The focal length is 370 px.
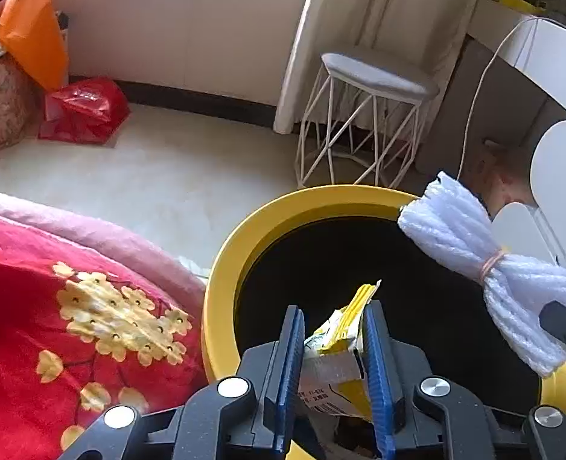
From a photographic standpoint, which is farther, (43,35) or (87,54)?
(87,54)

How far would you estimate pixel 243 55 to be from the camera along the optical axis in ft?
4.109

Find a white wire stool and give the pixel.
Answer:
(379, 76)

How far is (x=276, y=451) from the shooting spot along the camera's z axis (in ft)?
0.218

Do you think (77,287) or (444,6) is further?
(444,6)

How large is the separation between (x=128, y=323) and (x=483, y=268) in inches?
8.59

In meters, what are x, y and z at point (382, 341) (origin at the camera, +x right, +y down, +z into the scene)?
(0.026, 0.030, 0.094)

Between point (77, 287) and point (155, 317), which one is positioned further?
point (155, 317)

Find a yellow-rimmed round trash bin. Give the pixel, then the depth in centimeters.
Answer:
(232, 268), 23.0 centimeters

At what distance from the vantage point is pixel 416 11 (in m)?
0.972

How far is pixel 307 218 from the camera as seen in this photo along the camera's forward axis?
11.55 inches

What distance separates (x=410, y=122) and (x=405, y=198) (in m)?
0.831

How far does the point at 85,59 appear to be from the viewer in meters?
1.289

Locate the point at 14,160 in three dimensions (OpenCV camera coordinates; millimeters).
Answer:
(-965, -241, 1053)

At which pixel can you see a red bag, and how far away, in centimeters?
[84,111], 115.1 centimeters

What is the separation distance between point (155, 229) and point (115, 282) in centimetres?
79.2

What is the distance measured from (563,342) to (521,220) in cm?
54.0

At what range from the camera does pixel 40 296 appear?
0.183 meters

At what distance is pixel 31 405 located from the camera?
14.7 cm

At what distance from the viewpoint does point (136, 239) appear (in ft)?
0.916

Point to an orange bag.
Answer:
(33,39)
